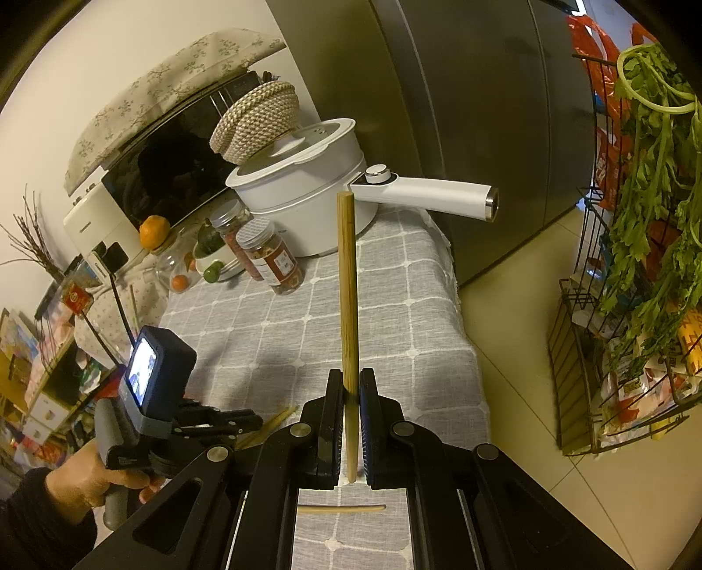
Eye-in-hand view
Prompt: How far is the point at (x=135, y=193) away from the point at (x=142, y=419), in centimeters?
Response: 58.6 centimeters

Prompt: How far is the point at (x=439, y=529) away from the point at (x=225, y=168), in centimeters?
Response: 68.4 centimeters

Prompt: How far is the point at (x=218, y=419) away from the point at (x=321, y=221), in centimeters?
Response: 30.2 centimeters

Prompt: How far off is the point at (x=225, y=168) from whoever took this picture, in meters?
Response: 0.520 meters

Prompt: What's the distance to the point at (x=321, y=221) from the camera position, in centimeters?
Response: 38.7 centimeters

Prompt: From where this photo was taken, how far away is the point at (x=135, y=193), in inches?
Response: 17.3 inches

